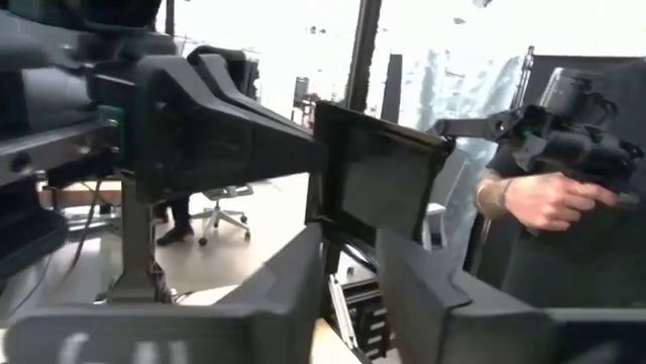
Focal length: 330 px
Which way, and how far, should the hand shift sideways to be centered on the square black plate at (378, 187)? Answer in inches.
0.4 inches right.
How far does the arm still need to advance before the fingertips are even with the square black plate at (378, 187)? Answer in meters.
0.023 meters.
